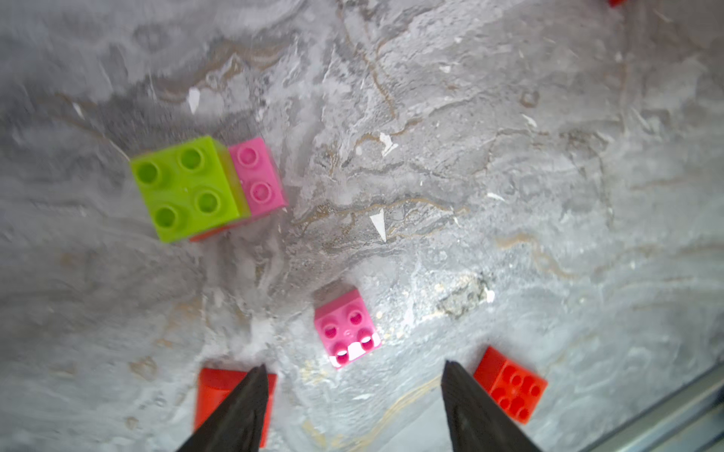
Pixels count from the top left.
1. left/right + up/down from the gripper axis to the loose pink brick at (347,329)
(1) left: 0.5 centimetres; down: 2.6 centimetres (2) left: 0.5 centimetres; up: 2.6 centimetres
1
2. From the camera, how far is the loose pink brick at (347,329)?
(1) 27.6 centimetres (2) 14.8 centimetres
2
